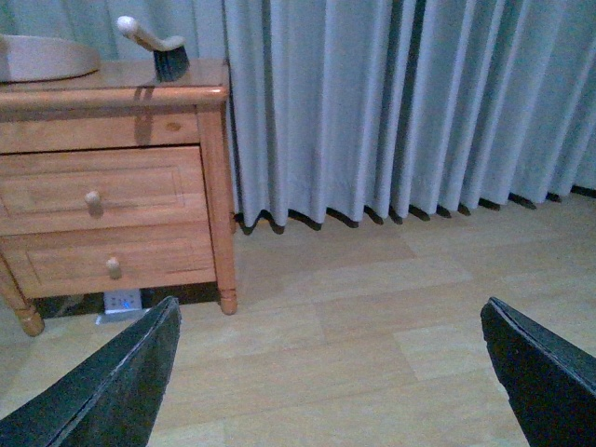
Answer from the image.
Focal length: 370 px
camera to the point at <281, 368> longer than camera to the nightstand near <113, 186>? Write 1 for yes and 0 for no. 1
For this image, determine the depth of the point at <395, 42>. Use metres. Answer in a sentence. Along the camera's viewing axis, the point at <395, 42> is 0.910 metres out.
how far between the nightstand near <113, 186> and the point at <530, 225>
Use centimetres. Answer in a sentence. The direct distance between the nightstand near <113, 186> and the point at <530, 225> works out to 127.7 centimetres.
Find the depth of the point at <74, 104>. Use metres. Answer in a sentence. The point at <74, 104> appears at a camera distance of 0.574 metres.
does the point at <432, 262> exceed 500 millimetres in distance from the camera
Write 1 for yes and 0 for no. 1
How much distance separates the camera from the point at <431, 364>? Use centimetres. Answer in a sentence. The depth of the point at <431, 364> is 78.6 centimetres.
